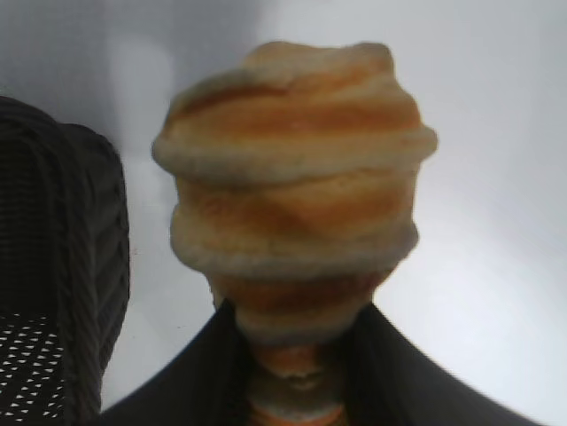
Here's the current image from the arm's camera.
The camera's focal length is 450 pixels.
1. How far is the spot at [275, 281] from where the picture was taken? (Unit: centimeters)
approx. 8 centimeters
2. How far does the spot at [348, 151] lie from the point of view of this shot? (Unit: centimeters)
approx. 8 centimeters
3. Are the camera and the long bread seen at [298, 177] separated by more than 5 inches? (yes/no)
no
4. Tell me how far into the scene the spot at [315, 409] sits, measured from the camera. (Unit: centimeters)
approx. 9 centimeters
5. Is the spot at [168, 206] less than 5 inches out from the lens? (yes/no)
no
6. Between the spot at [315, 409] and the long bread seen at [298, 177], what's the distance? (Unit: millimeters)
approx. 48 millimeters
